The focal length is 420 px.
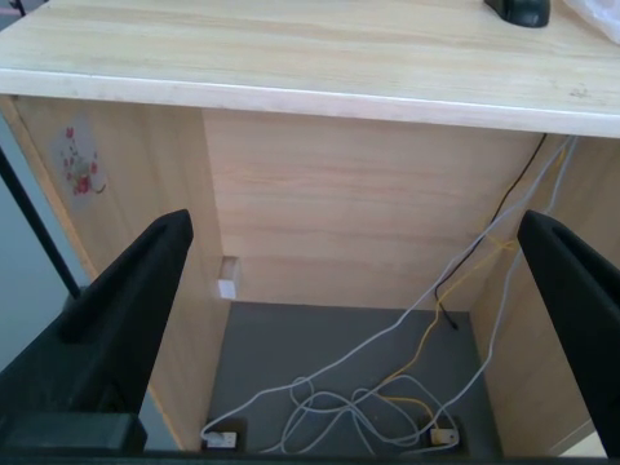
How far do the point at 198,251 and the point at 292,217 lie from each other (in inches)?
9.98

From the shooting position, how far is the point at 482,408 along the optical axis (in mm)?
1104

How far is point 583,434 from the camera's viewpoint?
0.76 meters

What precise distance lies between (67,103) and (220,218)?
0.65m

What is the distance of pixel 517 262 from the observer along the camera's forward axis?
39.94 inches

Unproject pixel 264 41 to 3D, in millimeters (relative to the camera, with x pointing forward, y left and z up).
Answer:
(339, 36, 150)

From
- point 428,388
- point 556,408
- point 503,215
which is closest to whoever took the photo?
point 556,408

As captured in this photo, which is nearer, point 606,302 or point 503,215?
point 606,302

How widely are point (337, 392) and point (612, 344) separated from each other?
1099 millimetres

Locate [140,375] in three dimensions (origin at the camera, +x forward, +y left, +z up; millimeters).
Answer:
(97, 39, -33)

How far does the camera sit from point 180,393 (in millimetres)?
812

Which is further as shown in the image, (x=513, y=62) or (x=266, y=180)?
(x=266, y=180)

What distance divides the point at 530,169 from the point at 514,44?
1.983 ft

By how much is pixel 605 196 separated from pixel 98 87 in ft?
2.63

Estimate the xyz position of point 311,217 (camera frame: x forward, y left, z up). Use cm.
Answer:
(103.7, -0.4, 3.5)

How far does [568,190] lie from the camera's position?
0.83 m

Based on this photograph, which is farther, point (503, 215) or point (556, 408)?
point (503, 215)

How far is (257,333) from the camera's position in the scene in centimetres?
119.5

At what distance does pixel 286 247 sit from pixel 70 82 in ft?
2.79

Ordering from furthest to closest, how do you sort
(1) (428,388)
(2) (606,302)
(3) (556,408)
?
(1) (428,388) > (3) (556,408) > (2) (606,302)

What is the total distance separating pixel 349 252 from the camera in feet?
3.69

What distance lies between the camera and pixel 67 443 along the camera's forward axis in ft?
0.21

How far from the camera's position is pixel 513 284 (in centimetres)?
102.0
